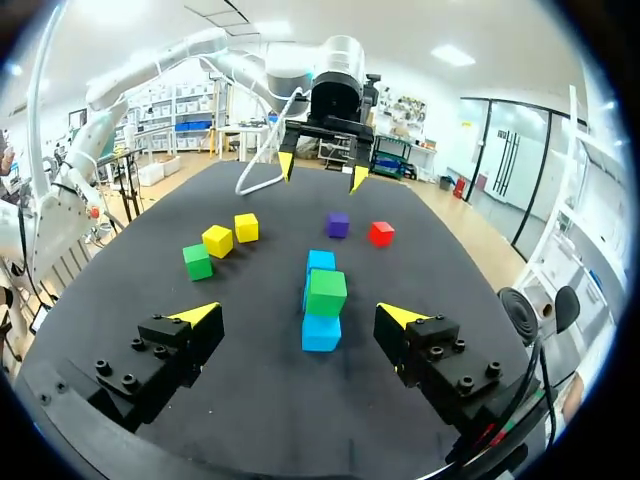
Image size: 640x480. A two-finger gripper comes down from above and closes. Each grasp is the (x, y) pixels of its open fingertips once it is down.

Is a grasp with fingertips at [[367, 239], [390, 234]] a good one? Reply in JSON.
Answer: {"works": true}

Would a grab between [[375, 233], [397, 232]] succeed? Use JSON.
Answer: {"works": false, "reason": "finger_hits_object"}

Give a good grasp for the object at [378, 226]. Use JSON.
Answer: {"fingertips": [[361, 235], [396, 238]]}

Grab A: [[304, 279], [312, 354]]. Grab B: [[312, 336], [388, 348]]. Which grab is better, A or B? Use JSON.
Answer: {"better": "A", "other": "slips"}

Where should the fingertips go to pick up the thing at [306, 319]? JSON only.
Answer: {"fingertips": [[292, 311], [349, 315]]}

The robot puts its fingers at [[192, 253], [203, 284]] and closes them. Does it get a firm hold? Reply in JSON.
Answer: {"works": true}

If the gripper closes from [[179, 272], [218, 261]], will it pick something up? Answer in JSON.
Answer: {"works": true}

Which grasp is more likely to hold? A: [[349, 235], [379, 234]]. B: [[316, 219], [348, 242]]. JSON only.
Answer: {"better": "B", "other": "finger_hits_object"}

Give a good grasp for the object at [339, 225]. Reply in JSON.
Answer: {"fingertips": [[319, 230], [352, 229]]}

